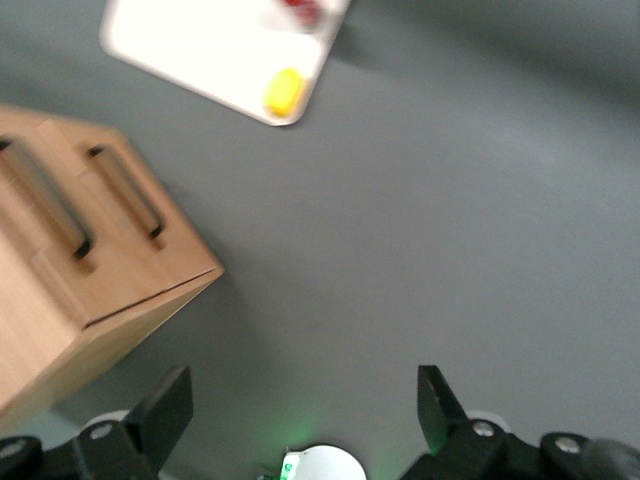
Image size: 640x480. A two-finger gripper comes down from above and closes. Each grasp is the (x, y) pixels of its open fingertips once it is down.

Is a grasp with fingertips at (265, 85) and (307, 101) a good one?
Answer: Yes

